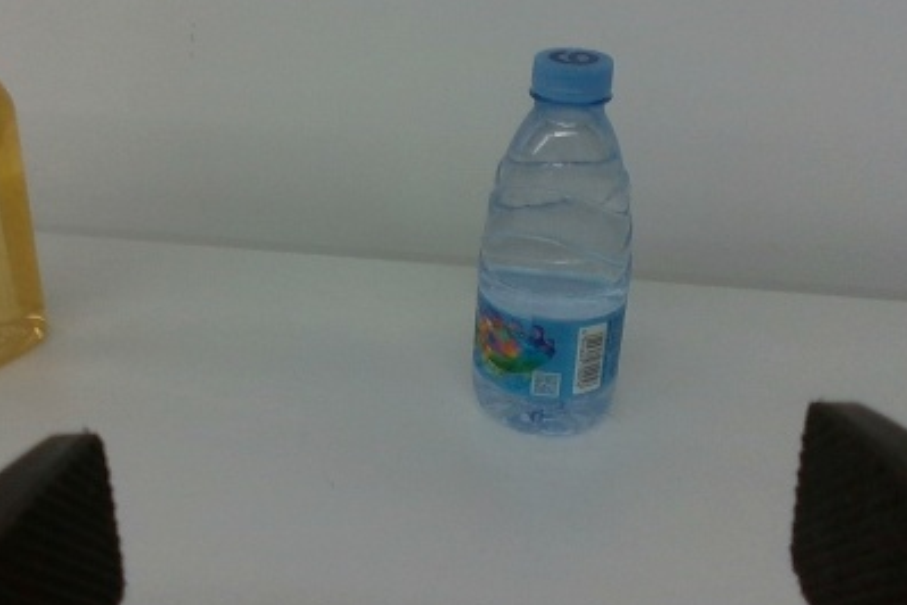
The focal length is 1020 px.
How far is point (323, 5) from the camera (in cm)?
62.3
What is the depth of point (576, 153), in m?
0.432
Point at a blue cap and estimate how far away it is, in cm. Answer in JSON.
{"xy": [569, 71], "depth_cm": 42.5}
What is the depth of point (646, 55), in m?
0.615
